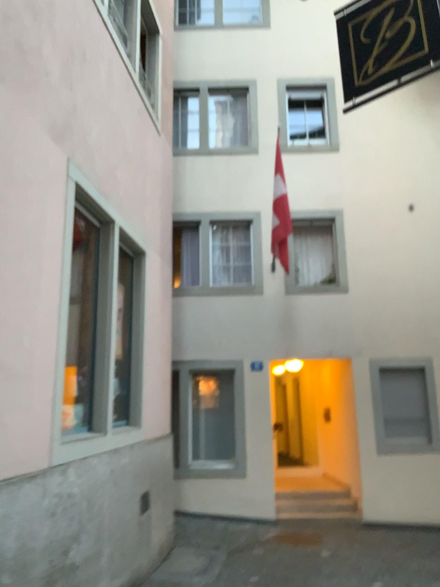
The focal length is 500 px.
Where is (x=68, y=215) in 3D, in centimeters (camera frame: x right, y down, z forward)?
(-116, -55, 381)

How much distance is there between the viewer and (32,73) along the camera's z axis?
3320 mm

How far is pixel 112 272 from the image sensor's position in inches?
189

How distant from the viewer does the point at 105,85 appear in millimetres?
4988

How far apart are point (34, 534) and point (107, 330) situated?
1989 millimetres

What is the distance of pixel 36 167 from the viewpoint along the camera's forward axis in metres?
3.36

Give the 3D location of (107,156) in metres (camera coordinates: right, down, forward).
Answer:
(-1.11, -1.30, 4.92)

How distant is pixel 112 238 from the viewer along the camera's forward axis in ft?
16.0

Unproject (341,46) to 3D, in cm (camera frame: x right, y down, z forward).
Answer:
(64, -126, 259)

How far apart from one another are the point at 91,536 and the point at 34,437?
4.27 feet

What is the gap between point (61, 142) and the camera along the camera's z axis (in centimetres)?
381

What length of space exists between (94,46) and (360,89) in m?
3.18

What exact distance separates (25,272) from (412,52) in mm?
2503

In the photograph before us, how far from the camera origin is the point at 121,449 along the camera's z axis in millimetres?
4777

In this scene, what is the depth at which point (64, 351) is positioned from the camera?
446 cm

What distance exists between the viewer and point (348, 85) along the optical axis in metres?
2.46
